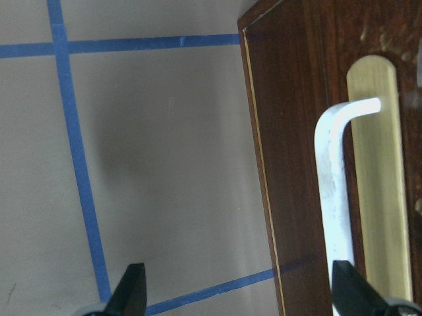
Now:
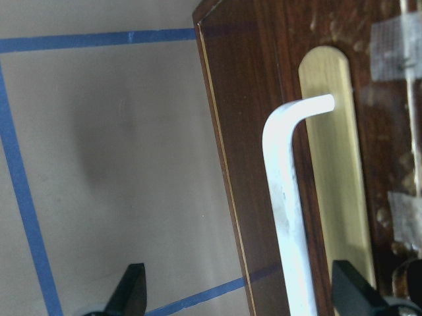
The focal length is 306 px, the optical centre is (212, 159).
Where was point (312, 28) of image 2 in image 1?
[362, 39]
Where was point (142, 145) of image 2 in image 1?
[187, 140]
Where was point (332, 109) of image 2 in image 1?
[378, 110]
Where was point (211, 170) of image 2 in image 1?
[248, 166]
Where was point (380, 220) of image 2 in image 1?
[417, 209]
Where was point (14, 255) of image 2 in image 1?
[72, 234]
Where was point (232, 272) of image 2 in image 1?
[263, 263]
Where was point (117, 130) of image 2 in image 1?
[165, 125]
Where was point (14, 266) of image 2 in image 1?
[71, 245]
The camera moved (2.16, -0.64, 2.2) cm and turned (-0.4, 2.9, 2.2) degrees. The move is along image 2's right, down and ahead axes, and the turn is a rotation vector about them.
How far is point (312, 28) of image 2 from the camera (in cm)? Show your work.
Match in image 1: (362, 39)
Lens distortion: small
Corrected for the turn = (362, 39) rotated by (0.4, -2.9, -2.2) degrees = (339, 34)
Shift in x = 339 - 312 = 27 px
Pixels from centre = 339 - 212 = 127 px
Depth = (focal length * move right - pixels from centre * move ahead) / shift = (306 * 2.16 - 127 * 2.2) / 27 = (660.96 - 279.4) / 27 = 381.56 / 27 = 14.1 cm
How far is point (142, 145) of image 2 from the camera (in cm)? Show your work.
Match in image 1: (187, 140)
Lens distortion: small
Corrected for the turn = (187, 140) rotated by (0.4, -2.9, -2.2) degrees = (171, 139)
Shift in x = 171 - 142 = 29 px
Pixels from centre = 171 - 212 = -41 px
Depth = (focal length * move right - pixels from centre * move ahead) / shift = (306 * 2.16 - (-41) * 2.2) / 29 = (660.96 - (-90.2)) / 29 = 751.16 / 29 = 25.9 cm
